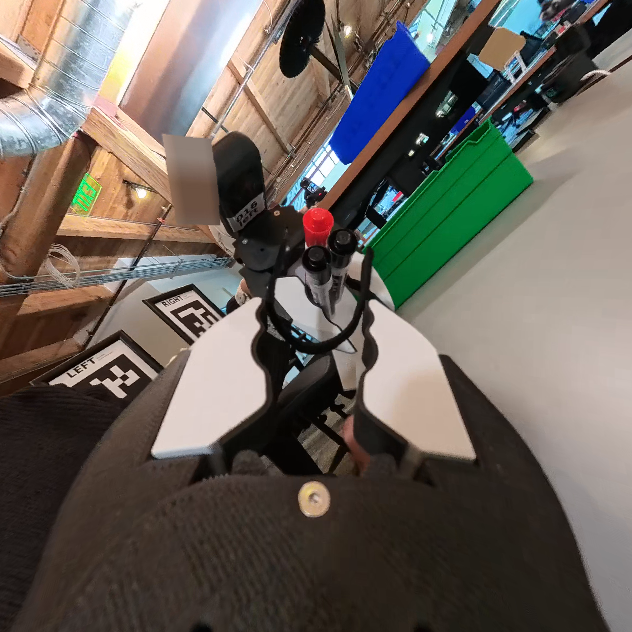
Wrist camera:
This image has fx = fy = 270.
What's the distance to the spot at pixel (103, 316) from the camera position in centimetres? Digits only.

407.3

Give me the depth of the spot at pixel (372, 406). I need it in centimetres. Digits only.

7.4

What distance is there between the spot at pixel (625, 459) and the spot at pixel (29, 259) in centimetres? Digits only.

354.5

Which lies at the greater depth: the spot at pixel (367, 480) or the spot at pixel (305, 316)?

spot at pixel (305, 316)

